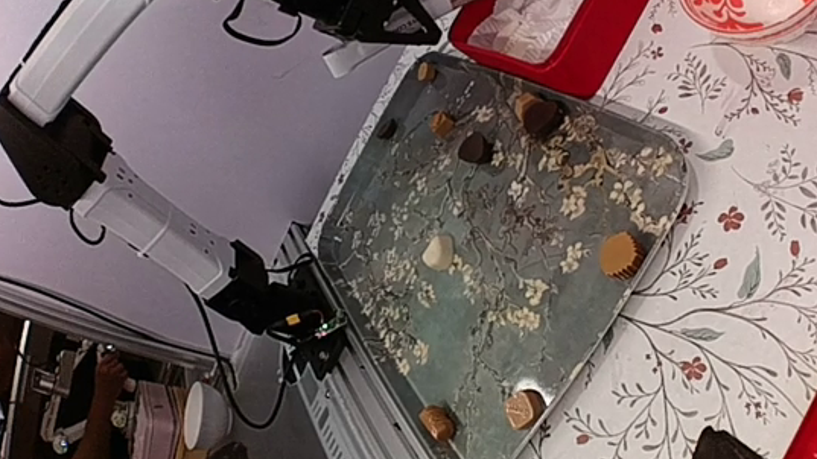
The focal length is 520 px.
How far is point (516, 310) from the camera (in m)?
0.399
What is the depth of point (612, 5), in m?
0.393
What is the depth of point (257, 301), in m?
0.564
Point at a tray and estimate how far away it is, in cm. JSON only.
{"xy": [522, 309], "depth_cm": 39.6}
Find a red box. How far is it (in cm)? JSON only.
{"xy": [577, 67], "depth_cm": 40.3}
